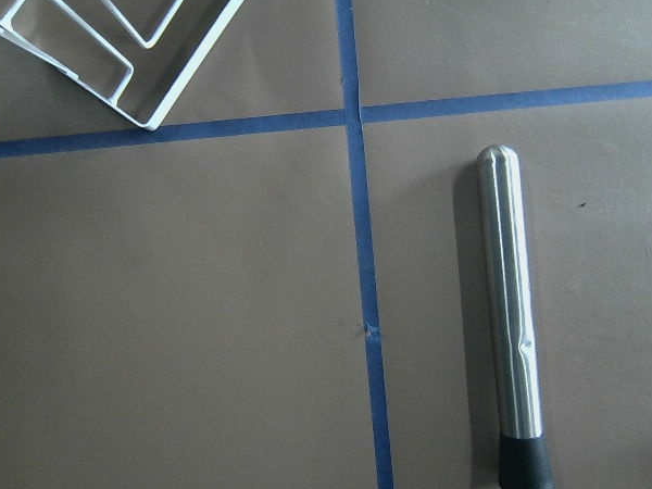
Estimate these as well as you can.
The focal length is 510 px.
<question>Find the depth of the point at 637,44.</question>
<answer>30.9 cm.</answer>
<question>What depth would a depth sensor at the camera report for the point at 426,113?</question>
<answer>31.0 cm.</answer>
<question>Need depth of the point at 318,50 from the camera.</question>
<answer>30.8 cm.</answer>
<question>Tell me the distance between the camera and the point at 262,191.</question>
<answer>31.2 cm.</answer>
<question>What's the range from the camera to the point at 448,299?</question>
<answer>31.6 cm.</answer>
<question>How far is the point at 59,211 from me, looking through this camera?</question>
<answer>31.1 cm.</answer>
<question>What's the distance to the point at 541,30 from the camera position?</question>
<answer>30.8 cm.</answer>
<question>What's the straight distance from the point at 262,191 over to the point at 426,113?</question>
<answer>11.1 cm.</answer>
